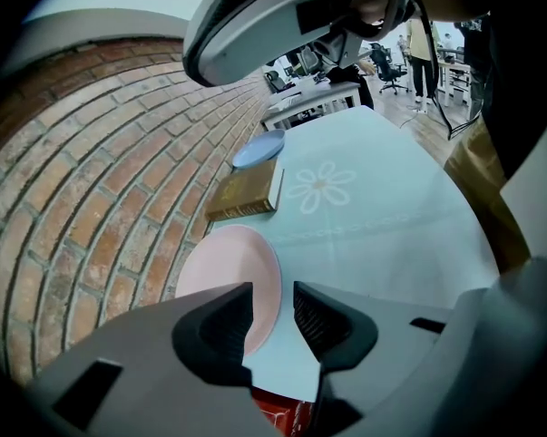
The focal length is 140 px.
Prompt: How far into the scene is the spot at pixel (280, 89), counting from the camera?
Response: 1199 mm

Prompt: How far away from the viewer does the spot at pixel (225, 134) sit?
Response: 605 mm

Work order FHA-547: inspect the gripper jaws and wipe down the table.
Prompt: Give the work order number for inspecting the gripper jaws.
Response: The work order number is FHA-547.

Prompt: how far away is the pink plate at (224, 271) from the camera in this shot
Response: 294 mm

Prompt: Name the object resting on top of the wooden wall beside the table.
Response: The wall is brick, not wooden, and nothing is seen resting on it.

Prompt: How far into the scene is the blue plate at (258, 150), counting from the camera?
Response: 598 mm

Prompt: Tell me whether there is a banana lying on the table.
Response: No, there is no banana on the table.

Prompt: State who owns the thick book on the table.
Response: The photo can't show who owns the book.

